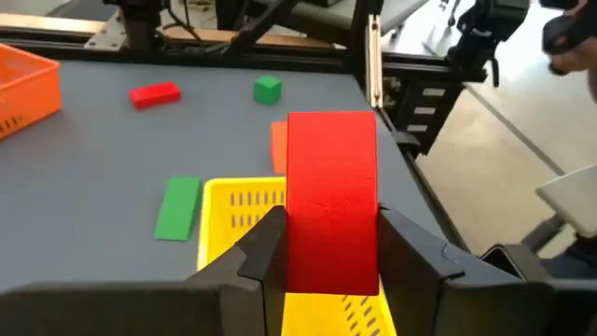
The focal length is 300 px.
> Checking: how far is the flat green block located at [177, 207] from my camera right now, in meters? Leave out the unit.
0.273
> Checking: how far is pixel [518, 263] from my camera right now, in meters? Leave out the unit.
0.232
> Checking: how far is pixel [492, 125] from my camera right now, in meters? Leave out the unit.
2.098
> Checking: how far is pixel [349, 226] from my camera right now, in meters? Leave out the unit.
0.105
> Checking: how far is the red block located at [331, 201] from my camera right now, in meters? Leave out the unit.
0.108
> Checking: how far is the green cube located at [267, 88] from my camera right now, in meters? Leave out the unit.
0.426
